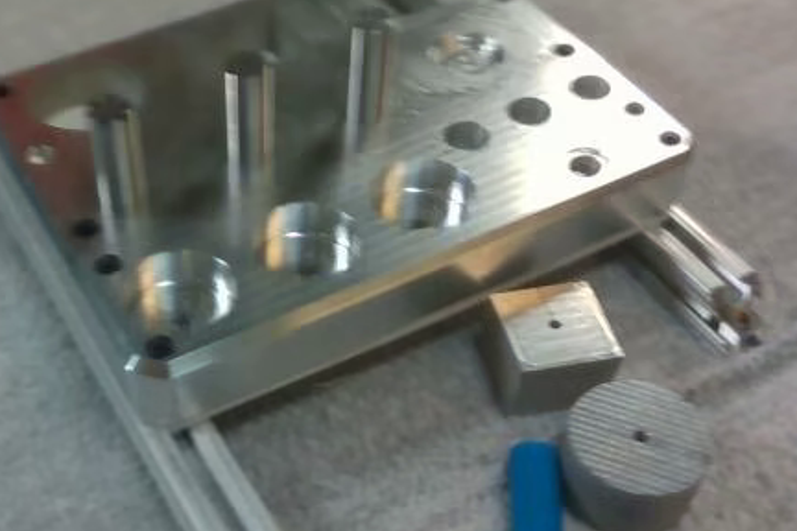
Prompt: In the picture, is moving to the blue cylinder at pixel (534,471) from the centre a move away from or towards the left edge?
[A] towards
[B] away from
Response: B

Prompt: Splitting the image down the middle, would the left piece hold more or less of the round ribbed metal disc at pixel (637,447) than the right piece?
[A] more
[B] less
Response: B

